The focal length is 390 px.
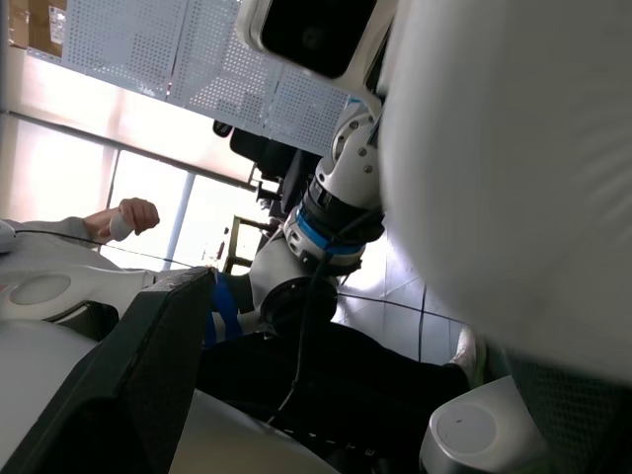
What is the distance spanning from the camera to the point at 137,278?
0.996 ft

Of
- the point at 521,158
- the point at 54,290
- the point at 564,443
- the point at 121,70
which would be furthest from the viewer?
the point at 121,70

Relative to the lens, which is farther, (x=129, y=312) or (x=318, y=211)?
(x=318, y=211)

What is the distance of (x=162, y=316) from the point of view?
73 millimetres

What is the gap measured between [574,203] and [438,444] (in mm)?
394

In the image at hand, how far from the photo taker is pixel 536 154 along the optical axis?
4.8cm

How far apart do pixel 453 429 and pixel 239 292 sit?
0.255 m

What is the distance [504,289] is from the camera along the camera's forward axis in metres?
0.076

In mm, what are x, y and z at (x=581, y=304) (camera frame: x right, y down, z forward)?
(50, 13, 72)

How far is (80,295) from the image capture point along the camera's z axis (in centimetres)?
26.8

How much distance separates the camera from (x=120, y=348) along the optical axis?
6.6cm

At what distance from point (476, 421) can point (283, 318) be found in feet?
0.746

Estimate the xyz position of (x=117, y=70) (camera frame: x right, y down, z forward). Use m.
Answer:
(-0.742, -0.605, 1.404)

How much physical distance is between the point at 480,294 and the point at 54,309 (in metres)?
0.274

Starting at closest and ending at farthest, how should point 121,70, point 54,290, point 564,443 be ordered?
point 564,443, point 54,290, point 121,70

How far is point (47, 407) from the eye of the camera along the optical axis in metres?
0.060

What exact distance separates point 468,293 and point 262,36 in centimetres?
10.8

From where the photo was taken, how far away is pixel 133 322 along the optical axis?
72mm

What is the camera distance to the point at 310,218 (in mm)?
288

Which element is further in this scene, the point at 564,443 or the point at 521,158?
the point at 564,443

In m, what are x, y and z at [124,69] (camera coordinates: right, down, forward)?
(-0.712, -0.609, 1.404)

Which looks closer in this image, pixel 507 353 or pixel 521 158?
pixel 521 158

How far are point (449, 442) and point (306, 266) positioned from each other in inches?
9.20
